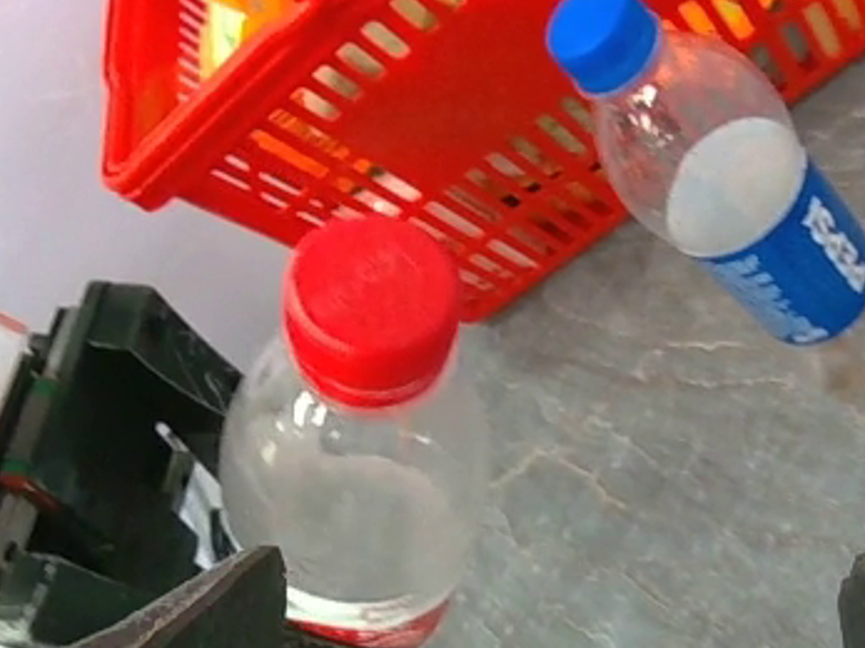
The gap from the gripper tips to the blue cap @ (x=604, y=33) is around 8 in.
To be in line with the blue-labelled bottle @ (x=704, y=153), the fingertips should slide 2 in right.
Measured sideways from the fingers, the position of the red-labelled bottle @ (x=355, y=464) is 2 in left.
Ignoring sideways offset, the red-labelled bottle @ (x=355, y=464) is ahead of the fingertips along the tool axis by 2 in.
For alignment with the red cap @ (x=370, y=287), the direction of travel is left.
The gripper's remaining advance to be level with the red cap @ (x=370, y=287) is 2 in.
